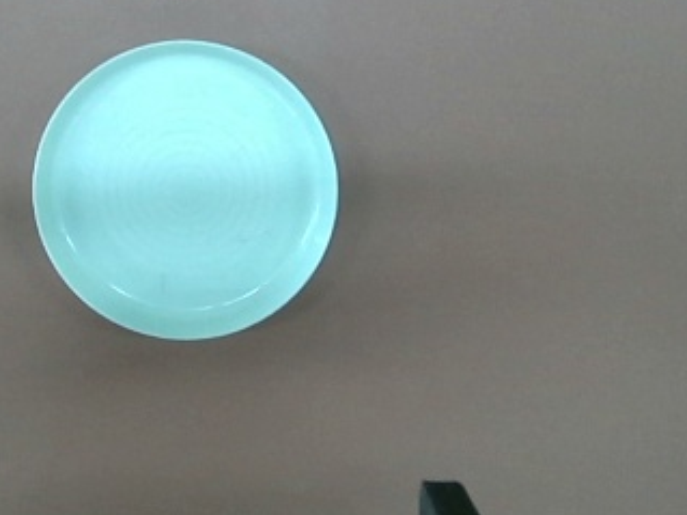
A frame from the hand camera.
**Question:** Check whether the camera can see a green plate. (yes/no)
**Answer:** yes

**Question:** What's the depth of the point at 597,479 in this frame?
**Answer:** About 60.5 centimeters from the camera.

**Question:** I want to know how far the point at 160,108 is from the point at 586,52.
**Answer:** Approximately 26.3 centimeters.

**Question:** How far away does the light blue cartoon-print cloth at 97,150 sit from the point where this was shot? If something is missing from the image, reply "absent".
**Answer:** absent

